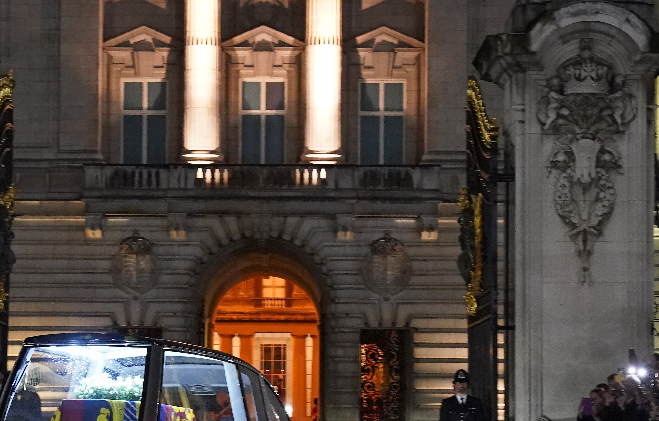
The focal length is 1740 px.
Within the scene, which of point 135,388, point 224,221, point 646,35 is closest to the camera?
point 135,388

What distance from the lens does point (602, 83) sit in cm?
1787

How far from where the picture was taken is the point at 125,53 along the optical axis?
4595 centimetres

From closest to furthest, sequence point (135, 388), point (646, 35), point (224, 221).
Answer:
point (135, 388)
point (646, 35)
point (224, 221)

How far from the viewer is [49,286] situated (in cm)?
4302

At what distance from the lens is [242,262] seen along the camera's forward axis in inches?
1769

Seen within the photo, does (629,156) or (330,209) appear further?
(330,209)

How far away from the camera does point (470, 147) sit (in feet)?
65.3

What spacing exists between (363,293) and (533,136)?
2545cm

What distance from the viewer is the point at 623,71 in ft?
58.7

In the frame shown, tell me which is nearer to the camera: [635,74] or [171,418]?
[171,418]

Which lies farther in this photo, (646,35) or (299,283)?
(299,283)

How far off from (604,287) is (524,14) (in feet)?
9.51

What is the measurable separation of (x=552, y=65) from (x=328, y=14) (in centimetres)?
2778

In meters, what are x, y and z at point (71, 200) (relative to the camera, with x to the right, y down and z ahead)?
(-6.49, -0.26, 43.59)

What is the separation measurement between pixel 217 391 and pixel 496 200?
6490mm

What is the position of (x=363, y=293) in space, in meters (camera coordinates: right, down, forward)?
(0.84, 2.05, 43.22)

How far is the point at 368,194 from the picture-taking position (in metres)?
43.3

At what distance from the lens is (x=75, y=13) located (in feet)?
148

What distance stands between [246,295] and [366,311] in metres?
7.08

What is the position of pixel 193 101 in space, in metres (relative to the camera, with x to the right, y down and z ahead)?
(-3.51, -2.80, 44.87)

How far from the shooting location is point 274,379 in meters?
47.9

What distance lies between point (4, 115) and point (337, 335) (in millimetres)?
24393
